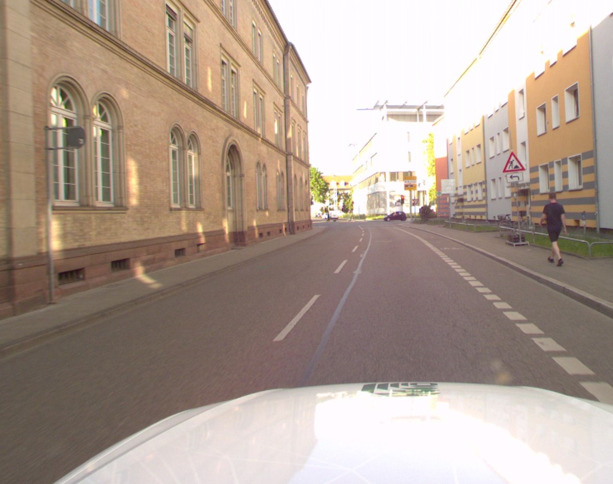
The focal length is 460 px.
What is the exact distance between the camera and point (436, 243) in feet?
64.5

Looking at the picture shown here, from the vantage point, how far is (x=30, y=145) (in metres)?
9.10

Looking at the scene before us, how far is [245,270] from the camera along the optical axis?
1389cm

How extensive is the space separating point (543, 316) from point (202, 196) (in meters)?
14.3

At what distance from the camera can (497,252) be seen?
14.1 m

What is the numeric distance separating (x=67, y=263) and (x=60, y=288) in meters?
0.54

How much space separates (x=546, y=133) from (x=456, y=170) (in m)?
20.5

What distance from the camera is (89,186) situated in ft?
37.8

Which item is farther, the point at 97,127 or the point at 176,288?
the point at 97,127

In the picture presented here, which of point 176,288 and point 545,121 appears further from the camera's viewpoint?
point 545,121

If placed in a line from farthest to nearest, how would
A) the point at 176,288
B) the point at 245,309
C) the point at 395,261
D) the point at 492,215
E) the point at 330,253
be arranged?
1. the point at 492,215
2. the point at 330,253
3. the point at 395,261
4. the point at 176,288
5. the point at 245,309

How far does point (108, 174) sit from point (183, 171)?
13.4ft

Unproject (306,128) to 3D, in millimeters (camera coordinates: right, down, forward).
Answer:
(332, -10486, 43351)

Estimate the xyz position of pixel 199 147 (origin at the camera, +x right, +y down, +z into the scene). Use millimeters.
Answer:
(-3748, -3484, 18023)

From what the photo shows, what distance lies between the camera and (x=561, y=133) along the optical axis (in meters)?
17.7

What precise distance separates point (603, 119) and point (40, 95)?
15757 millimetres

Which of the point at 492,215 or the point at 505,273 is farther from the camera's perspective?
the point at 492,215

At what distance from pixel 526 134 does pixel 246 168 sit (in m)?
14.5

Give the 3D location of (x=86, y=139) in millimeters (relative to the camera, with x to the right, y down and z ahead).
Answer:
(-3876, -1881, 9259)

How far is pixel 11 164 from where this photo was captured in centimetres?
871

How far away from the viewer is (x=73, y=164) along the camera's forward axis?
11.5 meters

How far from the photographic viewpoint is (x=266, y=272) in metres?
12.9

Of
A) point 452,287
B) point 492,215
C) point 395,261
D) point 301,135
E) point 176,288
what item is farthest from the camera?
point 301,135
